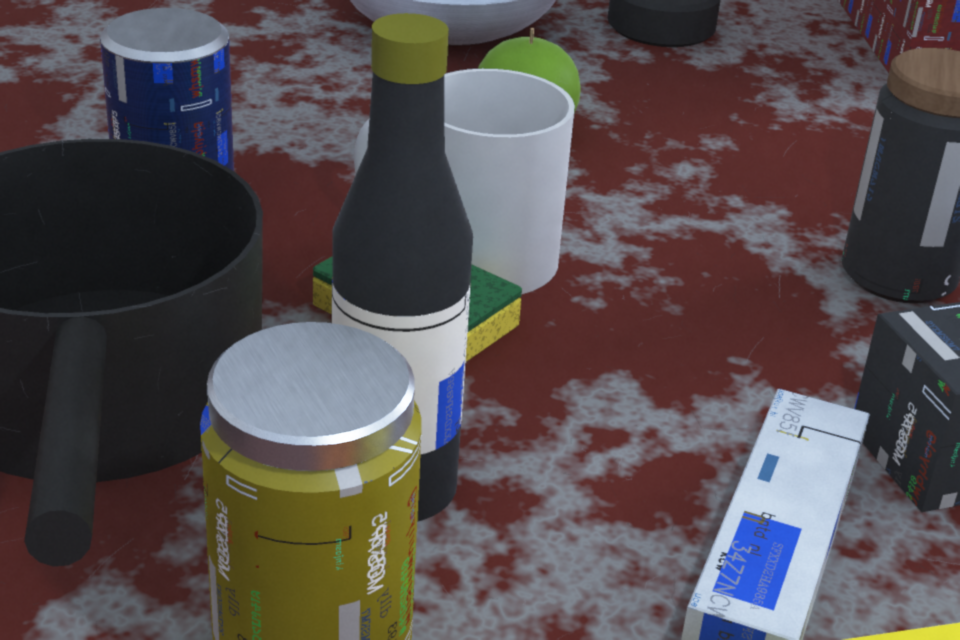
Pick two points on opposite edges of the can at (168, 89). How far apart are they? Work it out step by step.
Real size ≈ 7.2 cm
Endpoints: (105, 92), (230, 88)
Apparent size = √((230 - 105)² + (92 - 88)²) = 125 px
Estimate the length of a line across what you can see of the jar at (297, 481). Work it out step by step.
Real size ≈ 7.7 cm
Endpoints: (203, 481), (418, 481)
Apparent size = 418 - 203 = 215 px
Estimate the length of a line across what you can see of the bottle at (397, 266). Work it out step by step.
Real size ≈ 5.8 cm
Endpoints: (332, 265), (470, 269)
Apparent size = √((470 - 332)² + (269 - 265)²) = 138 px
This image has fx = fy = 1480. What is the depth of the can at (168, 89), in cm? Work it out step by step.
Distance = focal length × real size / apparent size = 1480 × 7.2 / 125 = 85.2 cm
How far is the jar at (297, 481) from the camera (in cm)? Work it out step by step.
Distance = focal length × real size / apparent size = 1480 × 7.7 / 215 = 53.0 cm
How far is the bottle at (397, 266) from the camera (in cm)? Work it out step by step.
Distance = focal length × real size / apparent size = 1480 × 5.8 / 138 = 62.2 cm
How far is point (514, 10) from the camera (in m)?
1.095
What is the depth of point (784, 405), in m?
0.715
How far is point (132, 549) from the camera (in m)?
0.658
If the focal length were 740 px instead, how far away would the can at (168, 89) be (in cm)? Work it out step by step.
Distance = focal length × real size / apparent size = 740 × 7.2 / 125 = 42.6 cm
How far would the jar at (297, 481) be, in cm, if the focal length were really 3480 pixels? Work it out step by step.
Distance = focal length × real size / apparent size = 3480 × 7.7 / 215 = 124.6 cm
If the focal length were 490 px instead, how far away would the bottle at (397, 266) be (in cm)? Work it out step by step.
Distance = focal length × real size / apparent size = 490 × 5.8 / 138 = 20.6 cm
